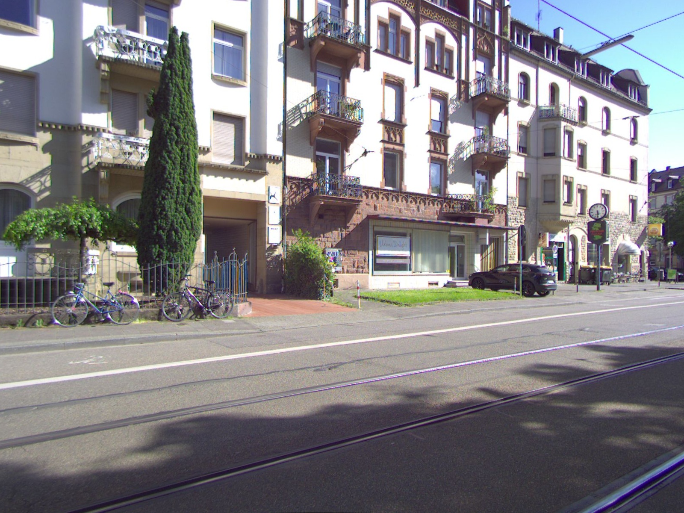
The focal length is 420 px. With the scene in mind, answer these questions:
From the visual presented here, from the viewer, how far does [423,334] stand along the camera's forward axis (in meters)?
8.95

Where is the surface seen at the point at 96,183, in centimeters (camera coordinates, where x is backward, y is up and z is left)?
(-1384, 238, 829)

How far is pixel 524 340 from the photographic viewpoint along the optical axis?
27.5 ft

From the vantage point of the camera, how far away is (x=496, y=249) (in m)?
28.2

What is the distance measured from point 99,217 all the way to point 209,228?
1712 cm

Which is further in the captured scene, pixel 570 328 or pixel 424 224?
pixel 424 224

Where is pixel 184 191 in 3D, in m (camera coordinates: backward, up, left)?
(-11.02, 1.67, 4.19)

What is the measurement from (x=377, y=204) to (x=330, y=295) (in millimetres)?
7711

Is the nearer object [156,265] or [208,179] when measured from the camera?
[156,265]

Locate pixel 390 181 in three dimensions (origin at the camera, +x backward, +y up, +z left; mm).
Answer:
(-25746, 4374, -2911)

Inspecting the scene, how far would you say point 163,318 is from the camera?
1012 centimetres

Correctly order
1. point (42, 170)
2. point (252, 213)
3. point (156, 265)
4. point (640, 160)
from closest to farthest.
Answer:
point (156, 265) → point (42, 170) → point (252, 213) → point (640, 160)

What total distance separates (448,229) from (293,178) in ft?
36.8

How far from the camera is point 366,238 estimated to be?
70.7ft

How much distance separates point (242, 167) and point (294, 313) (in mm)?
7960

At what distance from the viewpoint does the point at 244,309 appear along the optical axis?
11.9m

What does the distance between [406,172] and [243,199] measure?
9475mm

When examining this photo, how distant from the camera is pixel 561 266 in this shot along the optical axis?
32.1 metres

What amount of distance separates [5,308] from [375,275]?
51.8ft

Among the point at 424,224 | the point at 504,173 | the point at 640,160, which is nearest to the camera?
the point at 424,224

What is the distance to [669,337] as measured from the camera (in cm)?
898

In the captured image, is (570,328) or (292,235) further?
(292,235)

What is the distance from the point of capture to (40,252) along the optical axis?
44.9 feet
